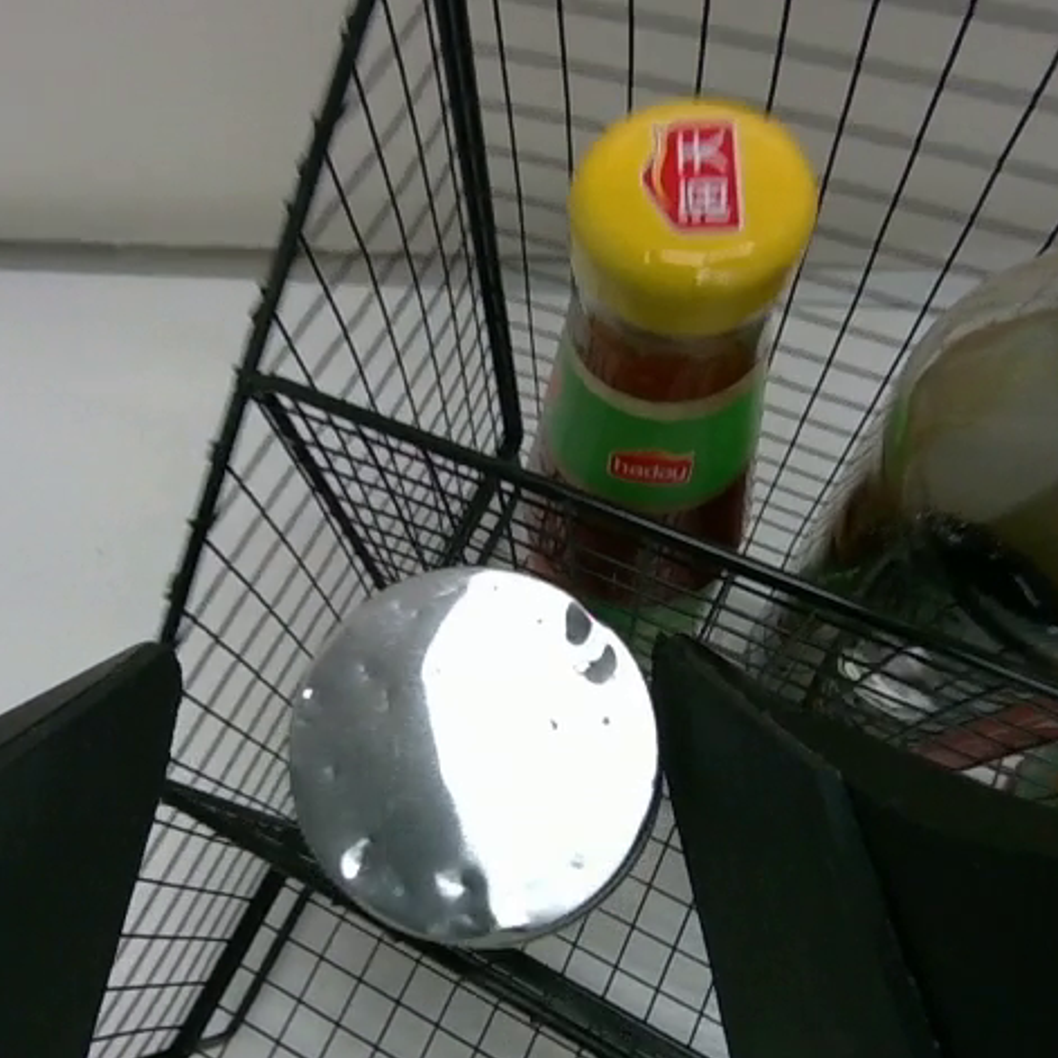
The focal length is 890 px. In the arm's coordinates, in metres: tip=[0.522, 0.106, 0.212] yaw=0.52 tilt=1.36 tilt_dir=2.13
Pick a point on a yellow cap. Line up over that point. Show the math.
Yellow cap: pixel (692, 198)
Going straight down, the gripper lands at: (413, 658)
Gap right in the image ~ 0.047 m
Gap up in the image ~ 0.043 m
Image right, in the arm's axes = (cos(yaw), sin(yaw)) = (cos(0.52), sin(0.52)) = (0.868, 0.497)
Image up, in the arm's axes = (-sin(yaw), cos(yaw)) = (-0.497, 0.868)
Move = gap right * image right + gap up * image up = 0.047 * (0.868, 0.497) + 0.043 * (-0.497, 0.868) = (0.019, 0.061) m
Goal = tip + move = (0.522, 0.106) + (0.019, 0.061) = (0.541, 0.167) m
Length of the move = sqrt(0.019**2 + 0.061**2) = 0.064 m
Lined up to begin with (within 0.02 m)? 0.064 >= 0.02, so no
